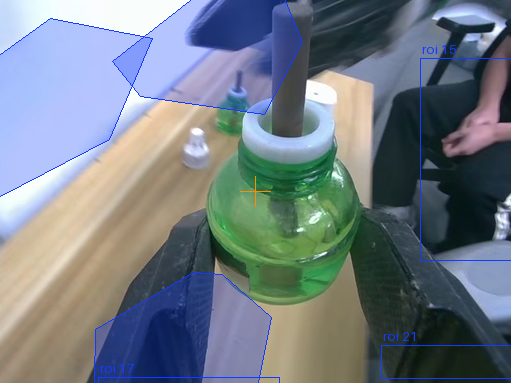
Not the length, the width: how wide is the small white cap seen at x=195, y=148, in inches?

around 1.1 inches

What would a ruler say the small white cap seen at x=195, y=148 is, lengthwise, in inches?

around 1.7 inches

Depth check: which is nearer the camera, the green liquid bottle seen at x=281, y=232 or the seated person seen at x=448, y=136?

the green liquid bottle

